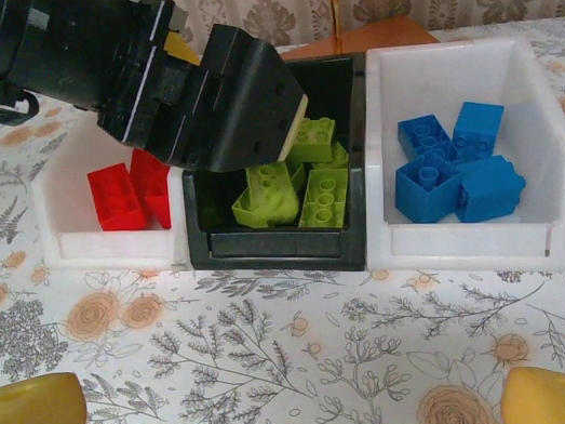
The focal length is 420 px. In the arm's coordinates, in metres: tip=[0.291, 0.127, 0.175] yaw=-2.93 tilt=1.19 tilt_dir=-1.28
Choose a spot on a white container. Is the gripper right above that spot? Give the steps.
White container: pixel (58, 243)
Where the gripper would land: below the image
Gap right in the image ≈ -0.198 m
Gap up in the image ≈ 0.172 m
Image right, in the arm's axes = (cos(yaw), sin(yaw)) = (cos(-2.93), sin(-2.93)) = (-0.978, -0.210)
Image up, in the arm's axes = (-sin(yaw), cos(yaw)) = (0.210, -0.978)
Move = gap right · image right + gap up · image up = -0.198 · (-0.978, -0.210) + 0.172 · (0.210, -0.978) = (0.230, -0.127) m
New position = tip + move = (0.291, 0.127) + (0.230, -0.127) = (0.521, 0.000) m
Length of the move = √(0.230² + (-0.127)²) = 0.263 m
Lined up (within 0.02 m)? 0.263 ≥ 0.02, so no
